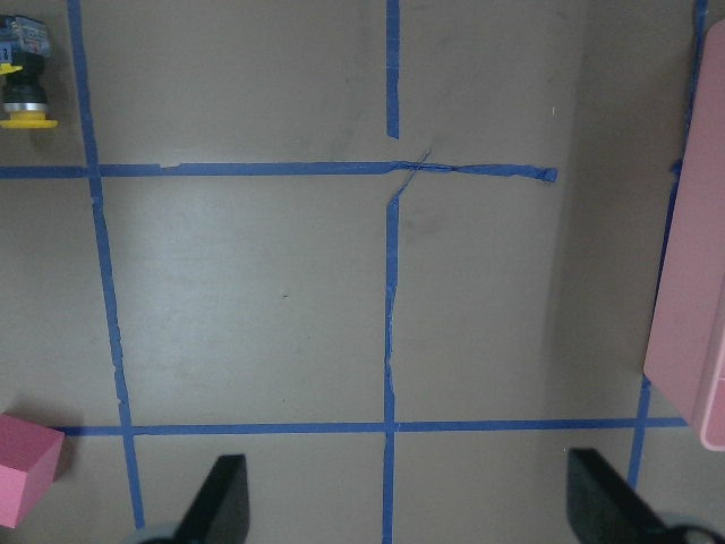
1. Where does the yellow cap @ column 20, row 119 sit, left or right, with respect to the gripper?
Left
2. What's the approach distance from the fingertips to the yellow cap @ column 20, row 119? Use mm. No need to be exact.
~243 mm
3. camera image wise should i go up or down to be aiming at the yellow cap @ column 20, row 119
Up
